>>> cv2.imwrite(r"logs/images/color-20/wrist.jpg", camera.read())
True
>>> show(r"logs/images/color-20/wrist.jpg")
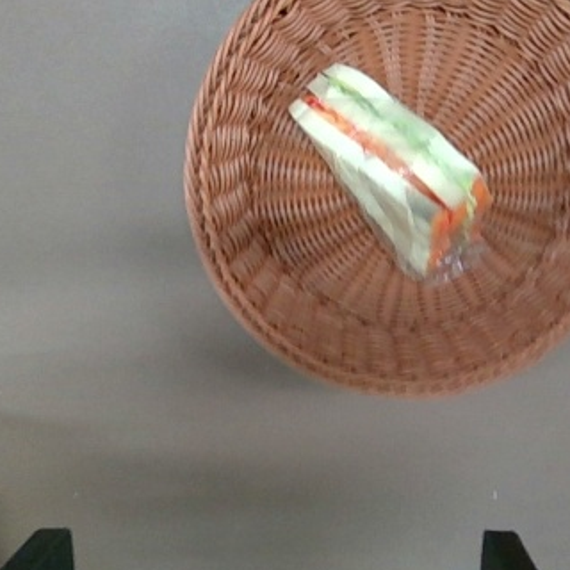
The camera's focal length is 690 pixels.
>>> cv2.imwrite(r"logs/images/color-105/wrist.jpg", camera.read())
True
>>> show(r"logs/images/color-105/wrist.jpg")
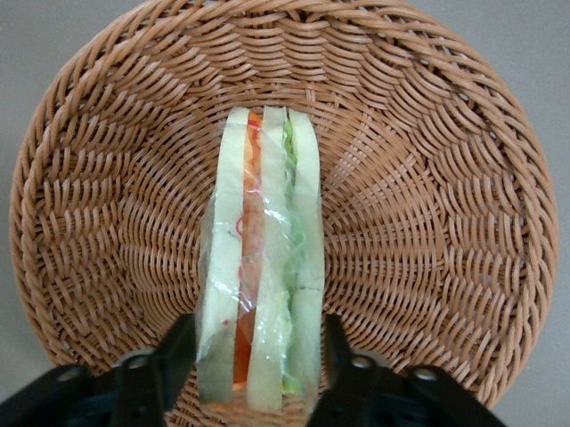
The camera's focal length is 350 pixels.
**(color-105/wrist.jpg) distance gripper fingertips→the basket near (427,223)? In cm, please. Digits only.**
12.1

